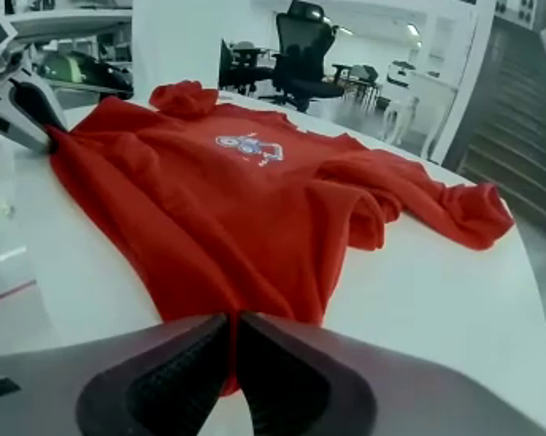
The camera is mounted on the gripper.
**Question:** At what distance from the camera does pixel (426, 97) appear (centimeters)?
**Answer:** About 191 centimeters.

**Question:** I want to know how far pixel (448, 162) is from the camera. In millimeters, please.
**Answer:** The depth is 1852 millimeters.

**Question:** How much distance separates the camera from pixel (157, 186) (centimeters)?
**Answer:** It's 19 centimeters away.

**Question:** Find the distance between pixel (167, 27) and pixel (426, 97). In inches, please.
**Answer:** My estimate is 89 inches.

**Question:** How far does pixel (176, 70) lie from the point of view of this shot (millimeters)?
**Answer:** The depth is 658 millimeters.

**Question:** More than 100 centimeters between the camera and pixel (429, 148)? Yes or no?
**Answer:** yes

